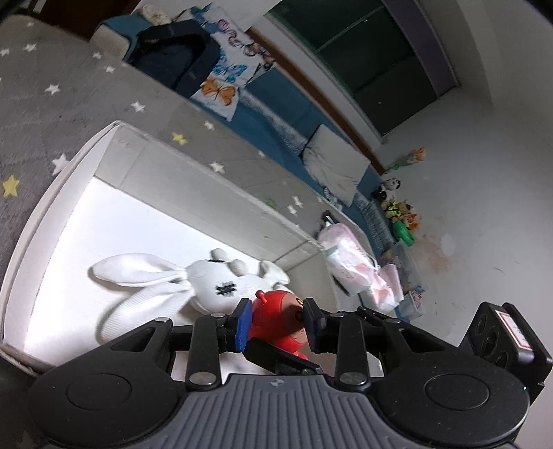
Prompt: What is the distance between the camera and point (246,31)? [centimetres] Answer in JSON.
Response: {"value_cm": 137.8}

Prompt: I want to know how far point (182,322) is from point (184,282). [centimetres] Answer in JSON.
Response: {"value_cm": 4.1}

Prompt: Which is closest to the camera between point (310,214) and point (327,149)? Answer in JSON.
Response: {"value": "point (310,214)"}

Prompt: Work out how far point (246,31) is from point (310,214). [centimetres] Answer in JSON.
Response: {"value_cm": 171.1}

